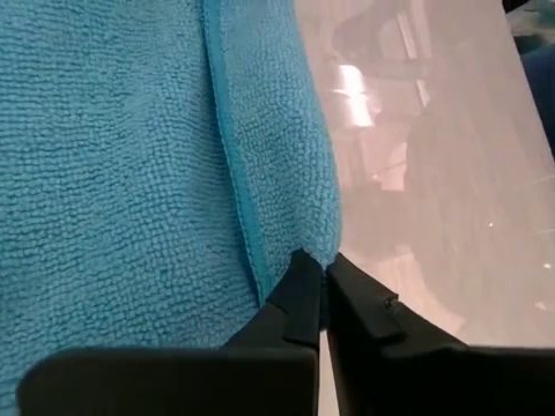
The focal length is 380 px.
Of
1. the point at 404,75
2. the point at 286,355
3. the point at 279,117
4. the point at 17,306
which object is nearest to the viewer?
the point at 286,355

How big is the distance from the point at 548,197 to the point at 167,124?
28.4cm

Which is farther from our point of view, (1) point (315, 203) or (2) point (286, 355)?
(1) point (315, 203)

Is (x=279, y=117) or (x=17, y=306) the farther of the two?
(x=279, y=117)

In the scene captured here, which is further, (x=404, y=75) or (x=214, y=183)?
(x=404, y=75)

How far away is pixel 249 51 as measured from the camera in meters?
0.124

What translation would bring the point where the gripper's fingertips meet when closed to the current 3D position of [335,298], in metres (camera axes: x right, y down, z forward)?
(0.000, 0.000, -0.026)

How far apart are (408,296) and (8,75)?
0.165 m

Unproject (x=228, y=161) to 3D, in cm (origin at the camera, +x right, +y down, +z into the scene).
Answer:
(-1.6, -1.5, 12.1)

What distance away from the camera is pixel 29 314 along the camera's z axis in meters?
0.089

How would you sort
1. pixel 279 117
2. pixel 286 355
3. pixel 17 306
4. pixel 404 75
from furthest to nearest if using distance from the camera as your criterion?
pixel 404 75 > pixel 279 117 > pixel 17 306 > pixel 286 355

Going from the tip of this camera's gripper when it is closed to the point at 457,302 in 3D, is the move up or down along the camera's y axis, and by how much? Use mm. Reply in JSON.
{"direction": "down", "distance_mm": 27}

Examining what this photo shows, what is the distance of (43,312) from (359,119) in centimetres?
14.8

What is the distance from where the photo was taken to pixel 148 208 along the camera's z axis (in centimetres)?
10.8

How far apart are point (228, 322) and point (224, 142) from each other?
0.056 metres

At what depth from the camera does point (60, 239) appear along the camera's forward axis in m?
0.097

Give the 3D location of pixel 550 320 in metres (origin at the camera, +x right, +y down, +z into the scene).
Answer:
(0.173, 0.072, 0.230)

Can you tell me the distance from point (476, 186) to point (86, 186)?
0.691 feet

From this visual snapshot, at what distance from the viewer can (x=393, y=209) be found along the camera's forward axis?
6.95 inches

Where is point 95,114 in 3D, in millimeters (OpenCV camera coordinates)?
(-54, -27, 112)

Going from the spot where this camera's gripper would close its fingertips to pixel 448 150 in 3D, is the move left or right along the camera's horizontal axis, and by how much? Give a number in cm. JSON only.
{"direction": "right", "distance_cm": 8.7}

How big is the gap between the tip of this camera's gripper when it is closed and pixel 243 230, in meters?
0.027

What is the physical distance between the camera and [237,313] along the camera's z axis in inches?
4.38

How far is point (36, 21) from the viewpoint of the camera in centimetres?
10.8

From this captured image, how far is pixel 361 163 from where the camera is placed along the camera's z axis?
17.3 centimetres

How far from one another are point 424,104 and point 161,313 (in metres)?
0.185

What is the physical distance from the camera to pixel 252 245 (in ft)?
0.362
